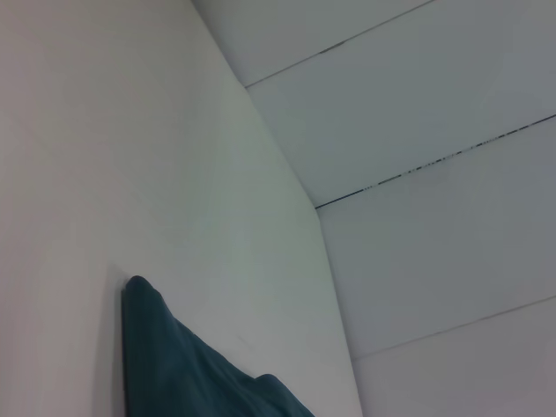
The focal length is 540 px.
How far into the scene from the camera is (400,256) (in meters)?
1.06

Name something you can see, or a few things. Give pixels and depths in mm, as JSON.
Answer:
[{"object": "white table", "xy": [129, 128], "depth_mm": 461}, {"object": "panelled white wall", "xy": [436, 172], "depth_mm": 1117}, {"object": "shirt", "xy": [181, 376], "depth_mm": 338}]

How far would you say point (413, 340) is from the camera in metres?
0.95

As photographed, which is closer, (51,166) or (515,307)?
(51,166)

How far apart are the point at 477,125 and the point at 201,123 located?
2.082 ft

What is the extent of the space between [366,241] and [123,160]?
29.89 inches

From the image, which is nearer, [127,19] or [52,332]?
[52,332]

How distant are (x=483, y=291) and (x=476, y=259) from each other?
65 millimetres

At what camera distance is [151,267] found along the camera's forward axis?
40.7 centimetres

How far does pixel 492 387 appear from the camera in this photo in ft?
2.77

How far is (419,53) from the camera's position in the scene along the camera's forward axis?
3.118 ft

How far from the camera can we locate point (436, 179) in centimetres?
110.9

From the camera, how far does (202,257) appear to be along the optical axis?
1.661ft

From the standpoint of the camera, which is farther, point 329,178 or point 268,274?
point 329,178

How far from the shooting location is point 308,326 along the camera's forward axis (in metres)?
0.79

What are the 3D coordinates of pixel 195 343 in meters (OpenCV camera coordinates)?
(-0.060, 0.099, 0.392)

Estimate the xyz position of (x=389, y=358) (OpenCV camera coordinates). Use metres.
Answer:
(0.197, 0.265, 0.953)

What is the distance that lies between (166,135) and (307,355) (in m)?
0.36
